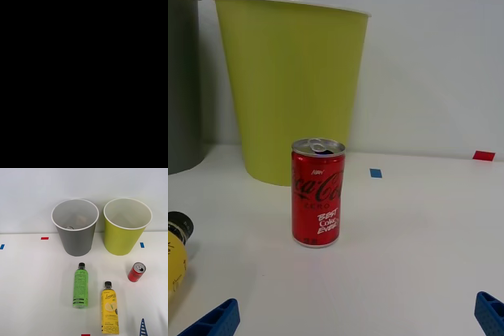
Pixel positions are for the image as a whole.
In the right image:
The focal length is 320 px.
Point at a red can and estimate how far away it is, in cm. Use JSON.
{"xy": [318, 193], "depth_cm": 30.5}
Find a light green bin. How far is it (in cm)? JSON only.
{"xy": [295, 91], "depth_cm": 39.4}
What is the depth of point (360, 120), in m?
0.597
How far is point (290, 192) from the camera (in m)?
0.449
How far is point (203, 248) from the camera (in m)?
0.322
